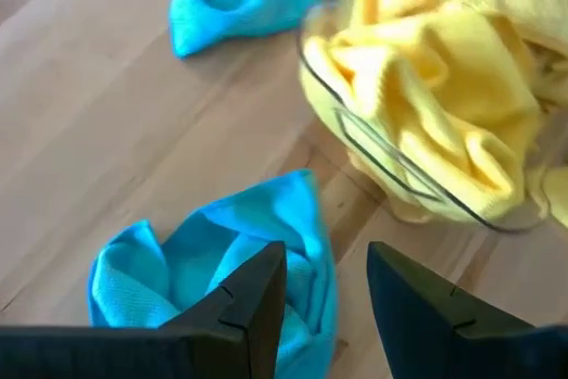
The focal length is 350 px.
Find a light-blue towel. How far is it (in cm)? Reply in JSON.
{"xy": [205, 21], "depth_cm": 26.0}
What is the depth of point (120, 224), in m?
0.254
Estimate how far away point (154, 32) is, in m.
0.278
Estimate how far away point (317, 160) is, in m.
0.283
